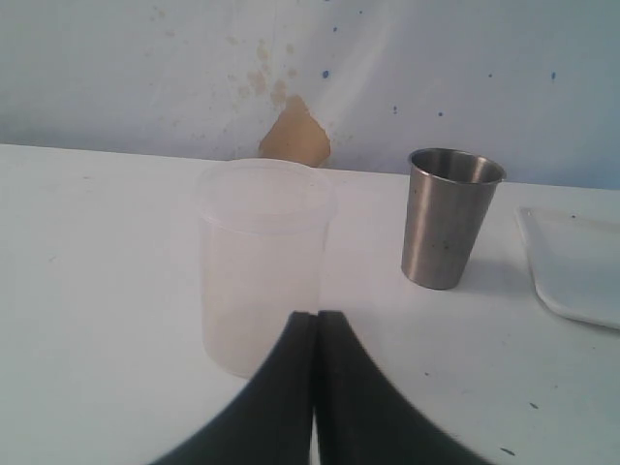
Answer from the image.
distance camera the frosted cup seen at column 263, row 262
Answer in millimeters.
Its depth is about 291 millimeters.
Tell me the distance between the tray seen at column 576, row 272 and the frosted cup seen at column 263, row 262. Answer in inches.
Approximately 15.2 inches.
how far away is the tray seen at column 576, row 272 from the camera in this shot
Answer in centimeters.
51.4 centimeters from the camera.
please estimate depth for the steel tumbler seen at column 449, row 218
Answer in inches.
Close to 16.7 inches.
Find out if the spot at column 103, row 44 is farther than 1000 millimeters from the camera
no
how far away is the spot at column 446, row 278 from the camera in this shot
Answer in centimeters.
Depth: 46.6 centimeters.
